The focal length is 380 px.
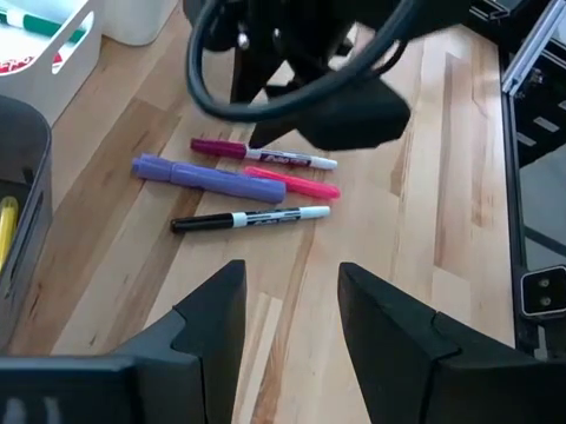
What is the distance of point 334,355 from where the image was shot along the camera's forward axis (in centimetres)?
29.0

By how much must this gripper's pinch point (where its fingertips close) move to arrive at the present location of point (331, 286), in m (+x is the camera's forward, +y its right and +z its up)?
(0.204, 0.035, -0.041)

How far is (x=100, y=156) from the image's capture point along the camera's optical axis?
28.6 cm

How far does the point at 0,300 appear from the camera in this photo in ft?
0.538

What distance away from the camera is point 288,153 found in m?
0.345

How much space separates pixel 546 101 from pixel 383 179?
0.456 m

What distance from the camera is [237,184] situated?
0.305 meters

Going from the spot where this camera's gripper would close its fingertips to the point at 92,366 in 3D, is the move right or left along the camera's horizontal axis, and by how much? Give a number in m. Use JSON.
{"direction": "left", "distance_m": 0.022}

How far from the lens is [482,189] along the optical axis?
0.442 metres

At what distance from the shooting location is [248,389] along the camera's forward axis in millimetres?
256

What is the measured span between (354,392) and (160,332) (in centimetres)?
25.8

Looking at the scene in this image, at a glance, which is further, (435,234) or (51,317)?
(435,234)

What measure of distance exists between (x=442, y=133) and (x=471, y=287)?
187 mm

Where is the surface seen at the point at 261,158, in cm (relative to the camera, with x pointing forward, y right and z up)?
(33.7, -2.0, 4.7)

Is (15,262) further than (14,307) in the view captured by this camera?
No

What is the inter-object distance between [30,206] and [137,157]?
0.416 ft

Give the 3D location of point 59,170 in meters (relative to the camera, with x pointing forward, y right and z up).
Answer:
(0.269, -0.163, 0.030)

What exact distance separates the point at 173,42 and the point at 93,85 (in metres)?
0.093

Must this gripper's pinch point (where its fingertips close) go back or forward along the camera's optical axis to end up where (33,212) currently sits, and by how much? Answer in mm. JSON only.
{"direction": "forward", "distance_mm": 79}

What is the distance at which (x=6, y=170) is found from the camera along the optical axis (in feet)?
0.789

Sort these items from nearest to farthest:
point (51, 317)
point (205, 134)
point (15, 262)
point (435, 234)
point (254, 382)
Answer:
point (15, 262), point (51, 317), point (254, 382), point (205, 134), point (435, 234)

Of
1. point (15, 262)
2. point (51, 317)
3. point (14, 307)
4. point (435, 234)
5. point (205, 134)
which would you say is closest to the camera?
point (15, 262)

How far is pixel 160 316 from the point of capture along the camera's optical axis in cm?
25.4

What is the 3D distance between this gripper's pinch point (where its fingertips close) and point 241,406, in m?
0.180

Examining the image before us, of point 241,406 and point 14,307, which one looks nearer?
point 14,307

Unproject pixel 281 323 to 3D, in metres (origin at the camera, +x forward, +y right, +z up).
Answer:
(0.284, -0.002, -0.083)

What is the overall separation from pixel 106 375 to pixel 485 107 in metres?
0.584
